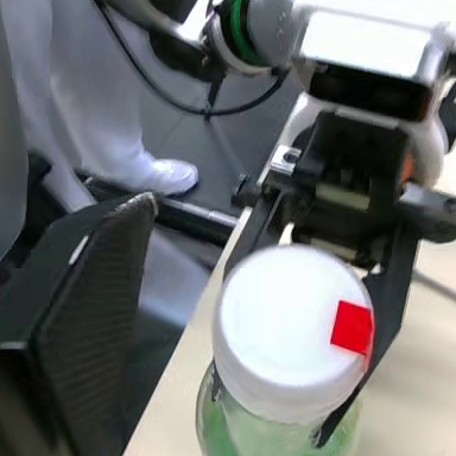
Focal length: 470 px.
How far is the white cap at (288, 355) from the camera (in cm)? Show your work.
Physical size ≈ 4.3 cm
Edge pixels: (281, 422), (300, 246)
Apparent size = √((300 − 281)² + (422 − 246)²) = 177 px
Depth = focal length × physical size ÷ apparent size = 470 × 4.3 ÷ 177 = 11.4 cm
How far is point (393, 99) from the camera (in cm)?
15.7
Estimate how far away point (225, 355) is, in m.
0.111
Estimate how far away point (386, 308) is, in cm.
15.5
